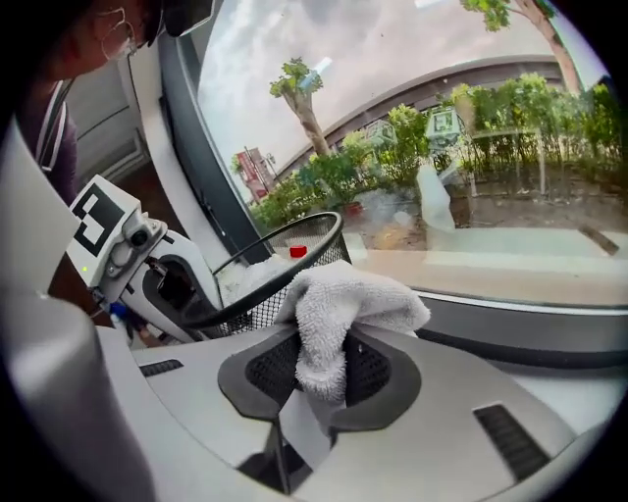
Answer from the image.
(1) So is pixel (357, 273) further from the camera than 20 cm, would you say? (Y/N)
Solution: N
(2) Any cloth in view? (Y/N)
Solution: Y
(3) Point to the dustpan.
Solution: I can't find the dustpan in this picture.
